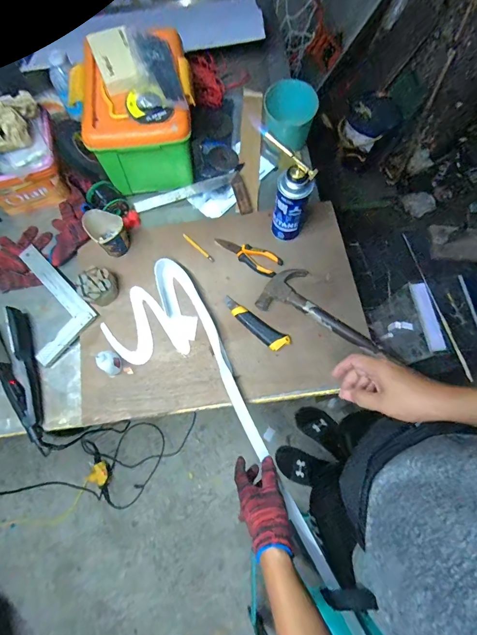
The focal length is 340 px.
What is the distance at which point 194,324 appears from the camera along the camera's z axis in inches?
27.85

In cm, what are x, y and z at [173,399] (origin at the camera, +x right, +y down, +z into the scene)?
(-13.0, 16.4, 67.7)

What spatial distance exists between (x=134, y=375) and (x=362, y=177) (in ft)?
4.816

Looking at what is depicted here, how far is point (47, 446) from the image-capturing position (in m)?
0.657

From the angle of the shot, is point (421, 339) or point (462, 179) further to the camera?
point (462, 179)

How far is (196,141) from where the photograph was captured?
0.845 m

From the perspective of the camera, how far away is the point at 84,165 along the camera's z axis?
78.1cm

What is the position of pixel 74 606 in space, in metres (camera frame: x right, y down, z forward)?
(-0.586, 1.034, 1.207)

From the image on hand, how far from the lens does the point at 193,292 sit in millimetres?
713

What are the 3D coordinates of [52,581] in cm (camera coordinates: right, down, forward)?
(-65.8, 93.6, 119.9)

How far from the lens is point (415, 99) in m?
1.360

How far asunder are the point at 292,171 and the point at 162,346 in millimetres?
421

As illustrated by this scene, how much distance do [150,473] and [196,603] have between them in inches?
18.03

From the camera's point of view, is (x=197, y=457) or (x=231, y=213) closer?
(x=231, y=213)

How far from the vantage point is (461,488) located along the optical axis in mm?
330

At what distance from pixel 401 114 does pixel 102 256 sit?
1384 millimetres

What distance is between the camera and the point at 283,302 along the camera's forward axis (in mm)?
706

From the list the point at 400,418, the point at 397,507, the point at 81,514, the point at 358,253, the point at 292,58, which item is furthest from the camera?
the point at 292,58

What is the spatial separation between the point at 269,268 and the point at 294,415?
0.823 meters

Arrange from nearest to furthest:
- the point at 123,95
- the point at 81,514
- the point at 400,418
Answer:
the point at 400,418, the point at 123,95, the point at 81,514

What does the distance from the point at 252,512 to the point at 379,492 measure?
0.200 m

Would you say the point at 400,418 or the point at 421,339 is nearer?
the point at 400,418

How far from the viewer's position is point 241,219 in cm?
78.4
